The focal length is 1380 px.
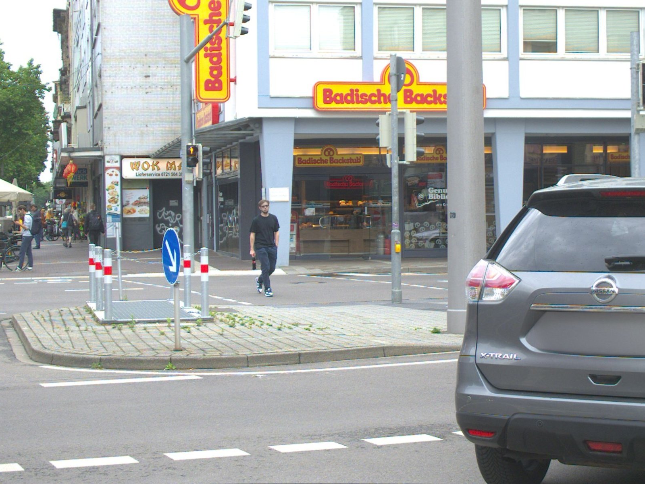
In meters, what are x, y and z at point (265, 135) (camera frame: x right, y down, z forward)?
(-1.51, -2.81, 36.76)

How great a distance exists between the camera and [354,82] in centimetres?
3475

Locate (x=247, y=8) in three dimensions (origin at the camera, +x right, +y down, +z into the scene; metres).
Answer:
(-2.01, -6.23, 37.12)

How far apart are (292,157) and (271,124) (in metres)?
0.98

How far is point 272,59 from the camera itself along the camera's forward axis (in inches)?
1362

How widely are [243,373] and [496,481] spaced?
6.51m

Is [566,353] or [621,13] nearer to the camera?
[566,353]

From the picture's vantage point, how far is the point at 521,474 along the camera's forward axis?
6.57 metres

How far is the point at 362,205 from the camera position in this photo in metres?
45.8

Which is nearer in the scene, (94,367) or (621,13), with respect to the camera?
(94,367)

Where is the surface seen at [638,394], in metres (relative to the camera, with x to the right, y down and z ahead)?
(1.36, 0.66, 5.98)

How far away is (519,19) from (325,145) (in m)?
8.57

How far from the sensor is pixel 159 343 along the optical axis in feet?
50.9

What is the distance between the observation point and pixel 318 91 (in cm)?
3485

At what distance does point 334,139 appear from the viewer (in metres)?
39.1

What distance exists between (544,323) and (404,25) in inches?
1172

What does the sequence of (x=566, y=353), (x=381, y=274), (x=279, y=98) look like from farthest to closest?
(x=279, y=98) → (x=381, y=274) → (x=566, y=353)

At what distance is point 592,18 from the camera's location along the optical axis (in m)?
36.3

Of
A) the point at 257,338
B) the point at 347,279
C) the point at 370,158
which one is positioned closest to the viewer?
the point at 257,338

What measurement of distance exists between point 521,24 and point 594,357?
3061 centimetres

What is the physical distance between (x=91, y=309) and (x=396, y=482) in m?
14.0

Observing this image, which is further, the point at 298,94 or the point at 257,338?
the point at 298,94

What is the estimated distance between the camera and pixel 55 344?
15.5m
